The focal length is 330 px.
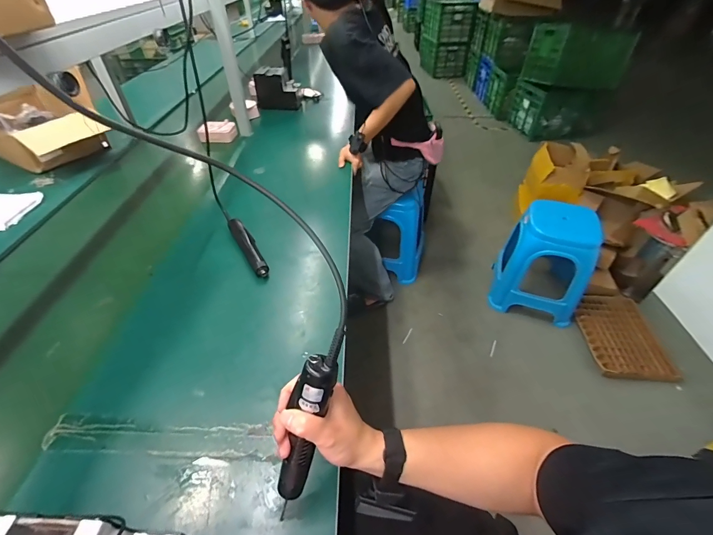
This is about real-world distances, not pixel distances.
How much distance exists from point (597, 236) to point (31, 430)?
5.684 ft

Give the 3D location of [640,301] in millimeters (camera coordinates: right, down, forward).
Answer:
(1334, 158, 1565)

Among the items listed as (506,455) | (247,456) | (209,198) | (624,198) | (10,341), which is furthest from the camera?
(624,198)

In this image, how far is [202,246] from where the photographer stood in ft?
2.733

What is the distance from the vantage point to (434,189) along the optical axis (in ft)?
6.403

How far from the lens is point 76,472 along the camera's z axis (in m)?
0.479

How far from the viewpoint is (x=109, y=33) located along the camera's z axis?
0.778m

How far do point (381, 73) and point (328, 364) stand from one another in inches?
40.37

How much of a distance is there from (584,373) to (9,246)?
2037 mm

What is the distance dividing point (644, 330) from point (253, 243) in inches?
65.92

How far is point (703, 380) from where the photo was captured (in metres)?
1.247

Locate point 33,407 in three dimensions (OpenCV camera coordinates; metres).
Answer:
(-0.559, 0.243, 0.577)

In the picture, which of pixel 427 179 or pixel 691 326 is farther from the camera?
pixel 427 179

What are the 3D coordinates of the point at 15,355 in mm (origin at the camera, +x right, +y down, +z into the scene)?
(-634, 163, 620)

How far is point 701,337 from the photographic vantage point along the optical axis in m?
1.333

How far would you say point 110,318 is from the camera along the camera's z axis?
70.8 centimetres

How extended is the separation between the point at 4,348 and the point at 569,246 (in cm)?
168.4

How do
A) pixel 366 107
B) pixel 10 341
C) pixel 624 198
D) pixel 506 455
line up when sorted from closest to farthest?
1. pixel 506 455
2. pixel 10 341
3. pixel 366 107
4. pixel 624 198

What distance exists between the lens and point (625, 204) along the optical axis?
63.84 inches

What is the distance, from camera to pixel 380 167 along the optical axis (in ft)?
4.403

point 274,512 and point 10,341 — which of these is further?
point 10,341

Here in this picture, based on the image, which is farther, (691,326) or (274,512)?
(691,326)

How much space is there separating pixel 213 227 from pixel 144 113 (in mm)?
1736
